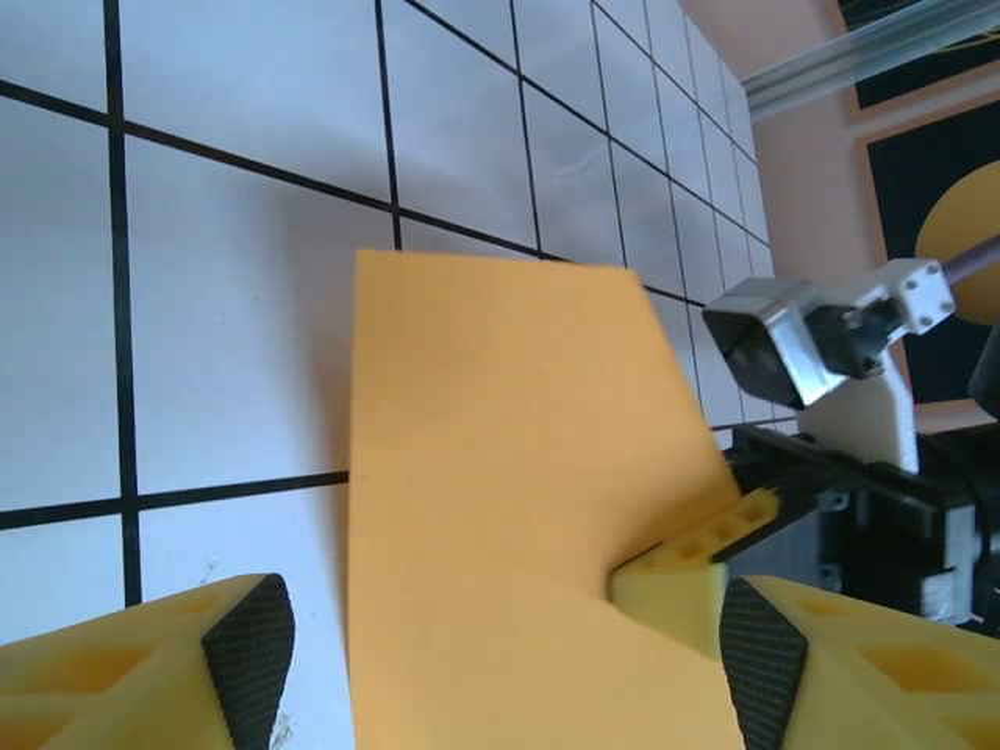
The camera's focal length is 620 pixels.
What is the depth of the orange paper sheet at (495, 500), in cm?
20.9
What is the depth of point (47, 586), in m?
0.137
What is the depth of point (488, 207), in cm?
29.1
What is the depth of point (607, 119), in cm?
40.9
